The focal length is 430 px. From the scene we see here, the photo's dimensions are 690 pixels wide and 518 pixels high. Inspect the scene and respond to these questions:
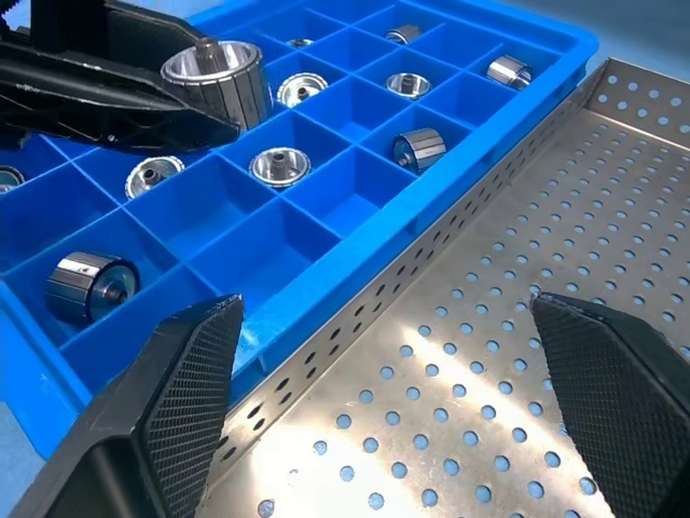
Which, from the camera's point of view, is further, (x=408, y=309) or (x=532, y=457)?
(x=408, y=309)

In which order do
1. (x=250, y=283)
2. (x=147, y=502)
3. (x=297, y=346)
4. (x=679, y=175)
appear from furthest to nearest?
(x=679, y=175) > (x=250, y=283) > (x=297, y=346) > (x=147, y=502)

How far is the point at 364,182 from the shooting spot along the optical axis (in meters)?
0.259

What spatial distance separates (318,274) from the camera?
0.540ft

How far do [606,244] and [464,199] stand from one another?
0.112m

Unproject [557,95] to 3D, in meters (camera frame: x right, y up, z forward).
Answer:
(0.141, 0.104, 0.271)

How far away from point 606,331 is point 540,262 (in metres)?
0.193

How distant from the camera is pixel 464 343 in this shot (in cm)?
21.7

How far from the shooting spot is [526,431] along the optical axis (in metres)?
0.191

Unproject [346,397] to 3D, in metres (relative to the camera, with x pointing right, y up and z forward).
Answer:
(0.004, -0.065, 0.197)

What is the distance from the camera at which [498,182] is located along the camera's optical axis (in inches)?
10.52

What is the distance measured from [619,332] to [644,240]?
243 mm

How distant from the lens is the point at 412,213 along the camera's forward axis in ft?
0.620

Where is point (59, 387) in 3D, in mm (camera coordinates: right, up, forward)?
(-88, -41, 132)

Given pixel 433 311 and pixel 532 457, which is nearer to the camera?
pixel 532 457

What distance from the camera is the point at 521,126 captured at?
248 mm

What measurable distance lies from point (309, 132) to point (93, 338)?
165mm

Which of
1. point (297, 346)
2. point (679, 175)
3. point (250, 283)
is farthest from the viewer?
point (679, 175)

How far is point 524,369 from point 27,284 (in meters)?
0.238

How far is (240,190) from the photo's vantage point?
24.3cm

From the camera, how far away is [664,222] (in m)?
0.276

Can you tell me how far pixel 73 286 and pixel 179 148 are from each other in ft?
0.276

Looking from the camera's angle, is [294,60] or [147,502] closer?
[147,502]
